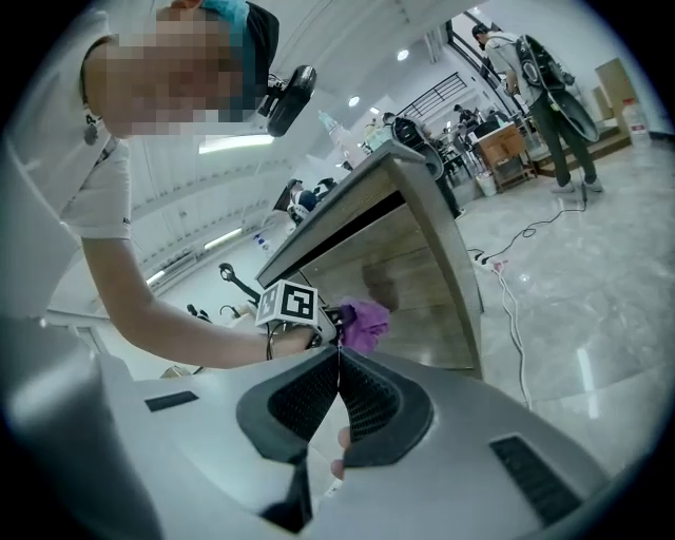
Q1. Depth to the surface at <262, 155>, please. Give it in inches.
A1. Roughly 101.5 in

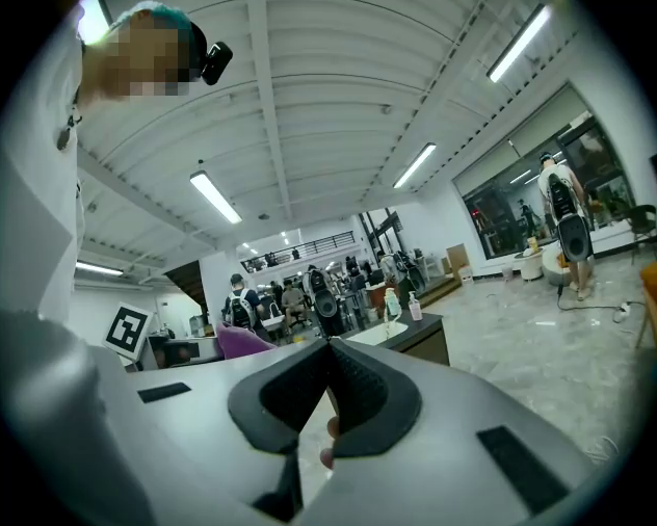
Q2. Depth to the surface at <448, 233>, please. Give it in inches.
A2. Roughly 143.1 in

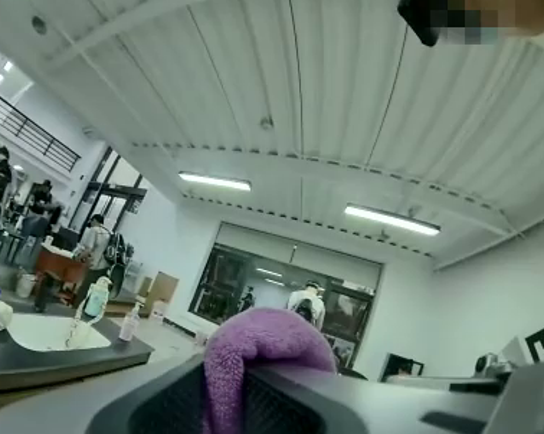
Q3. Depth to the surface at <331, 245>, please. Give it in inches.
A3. Roughly 170.9 in

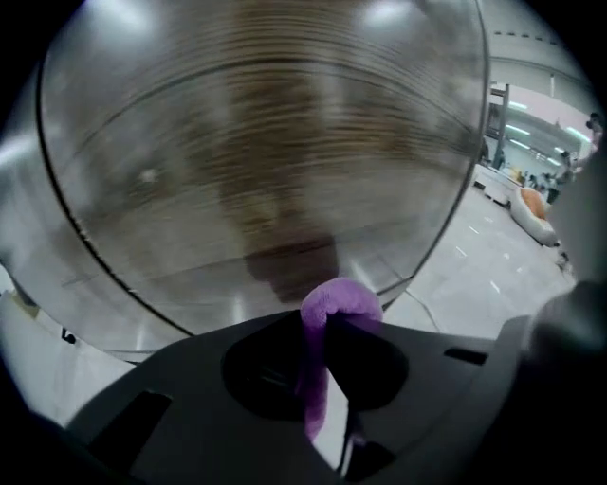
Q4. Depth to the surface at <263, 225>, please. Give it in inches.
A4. Roughly 3.2 in

